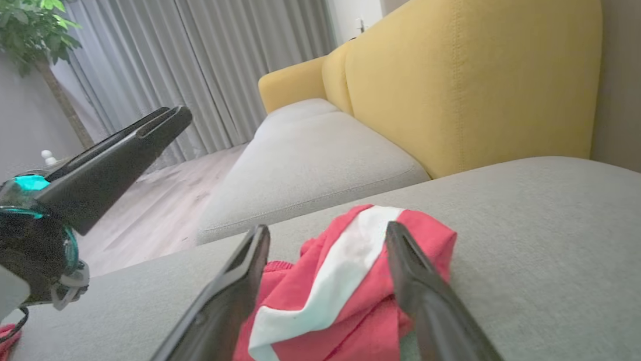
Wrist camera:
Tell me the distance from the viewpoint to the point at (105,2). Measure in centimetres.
312.2 cm or so.
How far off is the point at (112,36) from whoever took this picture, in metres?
Looks like 3.221 m.
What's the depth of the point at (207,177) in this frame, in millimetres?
2539 mm, roughly.
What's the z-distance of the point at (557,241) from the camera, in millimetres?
259 mm, roughly.
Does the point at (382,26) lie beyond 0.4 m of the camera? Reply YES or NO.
YES
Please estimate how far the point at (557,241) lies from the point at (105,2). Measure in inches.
Looks like 167.0 in.
